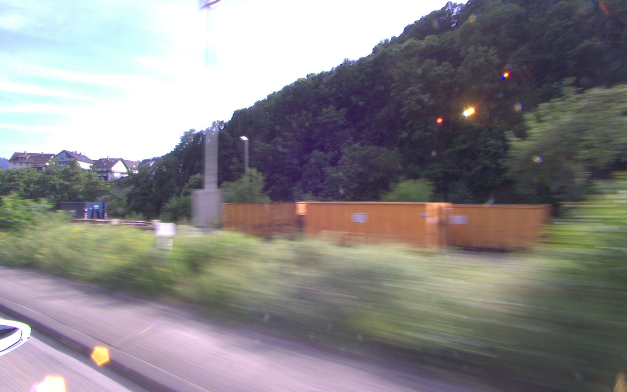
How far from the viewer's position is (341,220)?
1597cm

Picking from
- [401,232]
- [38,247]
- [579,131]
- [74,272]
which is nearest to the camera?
[74,272]

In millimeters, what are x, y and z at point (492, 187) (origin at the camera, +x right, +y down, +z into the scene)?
(40178, -3222, 72034)

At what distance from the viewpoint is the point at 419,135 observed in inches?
3069

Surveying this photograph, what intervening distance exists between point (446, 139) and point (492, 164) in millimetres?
14049

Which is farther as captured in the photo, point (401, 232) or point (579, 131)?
point (579, 131)

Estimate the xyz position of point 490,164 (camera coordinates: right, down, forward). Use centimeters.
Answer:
(3811, -769, 6923)

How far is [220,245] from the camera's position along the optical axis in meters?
5.37

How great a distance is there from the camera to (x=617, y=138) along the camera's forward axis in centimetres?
1439

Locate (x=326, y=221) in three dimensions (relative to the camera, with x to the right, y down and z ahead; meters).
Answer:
(0.63, 0.99, 16.56)

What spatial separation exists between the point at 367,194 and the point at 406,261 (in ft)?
197

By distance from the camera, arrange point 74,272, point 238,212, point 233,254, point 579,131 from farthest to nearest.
point 238,212, point 579,131, point 74,272, point 233,254

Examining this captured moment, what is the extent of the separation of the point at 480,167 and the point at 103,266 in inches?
2975

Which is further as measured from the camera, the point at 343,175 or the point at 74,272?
the point at 343,175

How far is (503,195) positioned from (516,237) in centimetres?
6504

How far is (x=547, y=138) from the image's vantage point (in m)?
15.5

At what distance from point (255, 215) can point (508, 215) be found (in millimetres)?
13410

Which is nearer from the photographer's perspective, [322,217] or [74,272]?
[74,272]

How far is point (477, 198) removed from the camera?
72386 mm

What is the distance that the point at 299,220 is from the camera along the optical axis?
18.1 meters

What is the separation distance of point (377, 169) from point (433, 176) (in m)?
13.0

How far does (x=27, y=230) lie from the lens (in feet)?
32.2

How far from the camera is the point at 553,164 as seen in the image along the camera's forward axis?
18.2 m
